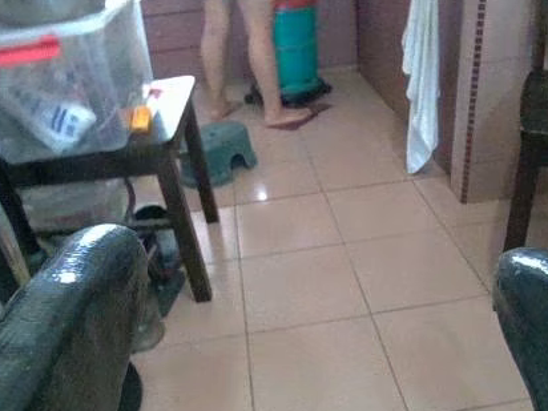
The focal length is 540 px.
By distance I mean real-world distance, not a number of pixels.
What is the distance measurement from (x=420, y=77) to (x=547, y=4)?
394 mm

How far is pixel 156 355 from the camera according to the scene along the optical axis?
3.776 feet

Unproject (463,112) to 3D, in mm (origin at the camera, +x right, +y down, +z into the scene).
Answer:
(484, -237, 1378)

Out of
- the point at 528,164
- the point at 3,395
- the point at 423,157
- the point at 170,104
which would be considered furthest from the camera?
the point at 423,157

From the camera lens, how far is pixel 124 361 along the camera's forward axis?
0.09 meters

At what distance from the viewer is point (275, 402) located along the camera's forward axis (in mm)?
1014

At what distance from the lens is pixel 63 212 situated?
46.16 inches

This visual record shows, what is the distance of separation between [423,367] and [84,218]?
78.0 cm

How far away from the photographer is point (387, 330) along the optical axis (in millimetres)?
1131

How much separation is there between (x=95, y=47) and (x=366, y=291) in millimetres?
760

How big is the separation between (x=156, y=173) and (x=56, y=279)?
3.319 feet

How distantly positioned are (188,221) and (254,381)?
356 millimetres

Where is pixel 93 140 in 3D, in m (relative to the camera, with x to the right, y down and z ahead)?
(-0.332, -0.120, 1.019)

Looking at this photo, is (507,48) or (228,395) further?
(507,48)

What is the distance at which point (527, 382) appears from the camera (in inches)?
3.52

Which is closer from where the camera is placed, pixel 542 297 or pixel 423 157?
pixel 542 297

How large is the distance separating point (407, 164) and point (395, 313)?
2.067 ft

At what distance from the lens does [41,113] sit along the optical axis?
985 mm

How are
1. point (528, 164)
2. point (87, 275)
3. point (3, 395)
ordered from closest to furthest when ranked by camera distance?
point (3, 395), point (87, 275), point (528, 164)

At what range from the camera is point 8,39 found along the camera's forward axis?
2.973ft

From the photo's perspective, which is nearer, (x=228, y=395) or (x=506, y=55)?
(x=228, y=395)

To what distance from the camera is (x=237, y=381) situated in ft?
3.50

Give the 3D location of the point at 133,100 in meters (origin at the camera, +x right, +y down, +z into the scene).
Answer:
(-0.280, -0.210, 1.106)
